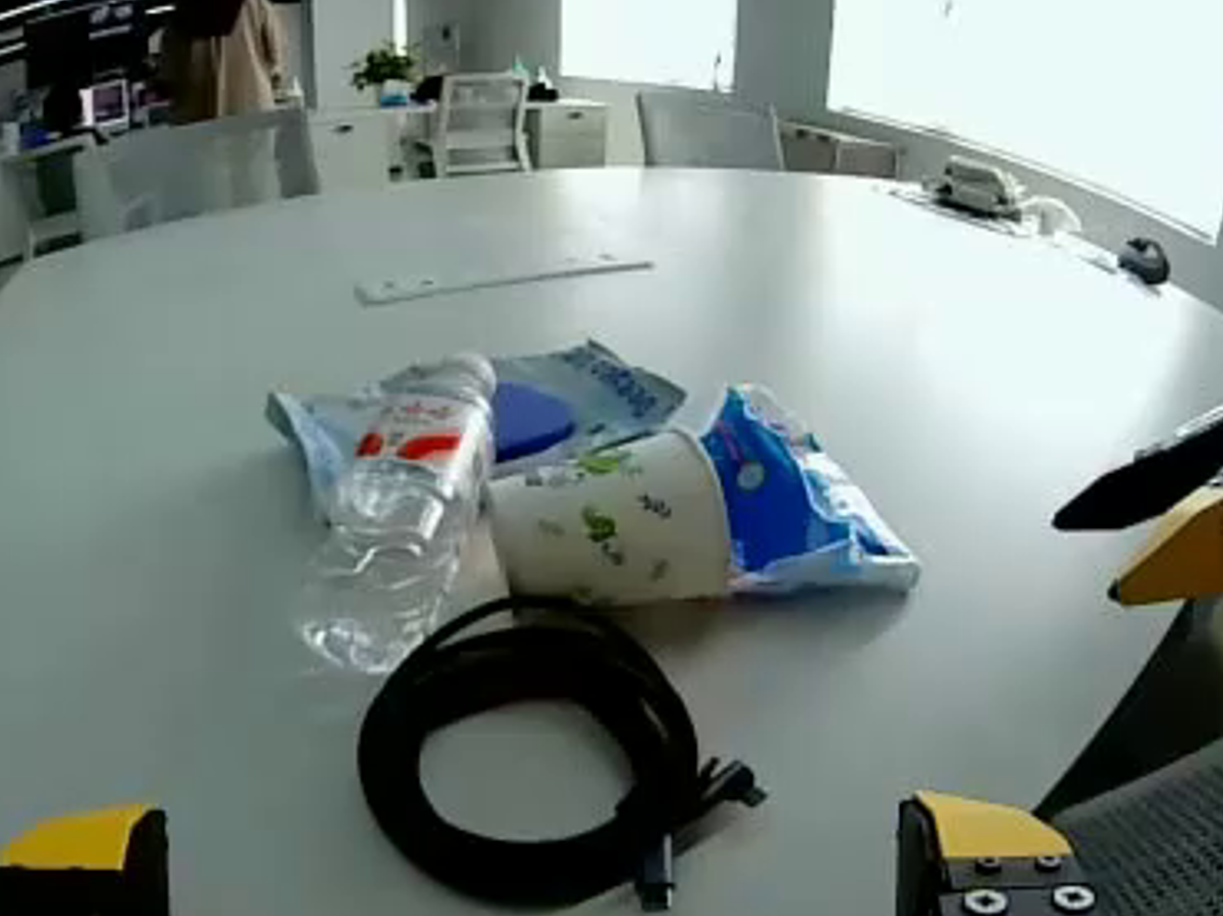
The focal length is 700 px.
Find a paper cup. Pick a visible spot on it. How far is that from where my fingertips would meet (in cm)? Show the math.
Where the fingertips would meet: pixel (519, 776), depth ≈ 12.4 cm
Paper cup: pixel (619, 527), depth ≈ 24.7 cm
Forward = object depth − fingertip depth = 24.7 − 12.4 = 12.3 cm
Right of the fingertips ≈ 3.3 cm
Down from the fingertips ≈ -4.3 cm
Distance = √(forward² + right² + down²) = √(12.3² + 3.3² + (-4.3)²) = 13.4 cm
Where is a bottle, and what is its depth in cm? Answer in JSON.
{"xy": [404, 497], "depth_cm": 25.7}
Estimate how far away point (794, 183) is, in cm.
125.3
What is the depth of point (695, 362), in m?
0.482
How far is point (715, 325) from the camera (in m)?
0.546
